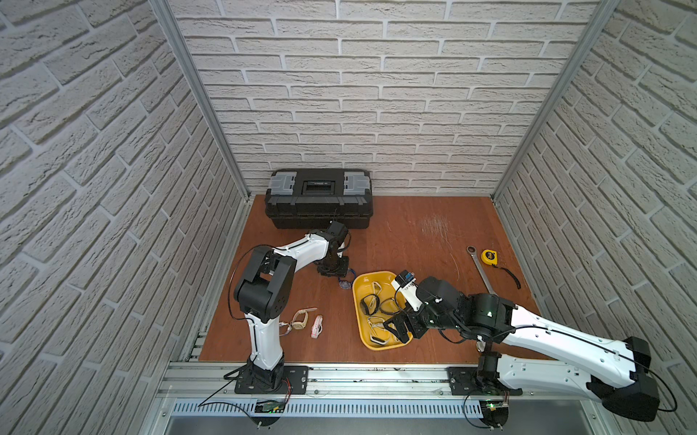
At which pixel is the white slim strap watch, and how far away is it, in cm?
(377, 288), 91.1 cm
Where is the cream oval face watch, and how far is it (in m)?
(374, 339), 0.814 m
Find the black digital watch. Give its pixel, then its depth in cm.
(369, 303), 88.6 cm
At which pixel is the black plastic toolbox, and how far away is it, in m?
(295, 198), 0.977 m
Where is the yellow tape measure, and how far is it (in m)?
(489, 257), 0.996 m
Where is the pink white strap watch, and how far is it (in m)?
(316, 329), 0.816 m
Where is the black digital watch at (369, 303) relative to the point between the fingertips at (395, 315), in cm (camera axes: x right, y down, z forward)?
-6.3, 2.5, 18.1
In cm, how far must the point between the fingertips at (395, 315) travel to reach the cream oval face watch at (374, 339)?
16.5
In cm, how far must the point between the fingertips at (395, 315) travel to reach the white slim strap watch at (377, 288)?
20.9
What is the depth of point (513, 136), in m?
1.039
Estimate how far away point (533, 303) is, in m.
0.912
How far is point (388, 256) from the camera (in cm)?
102.8
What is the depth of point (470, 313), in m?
0.519
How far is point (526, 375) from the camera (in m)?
0.586
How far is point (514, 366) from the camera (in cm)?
61.5
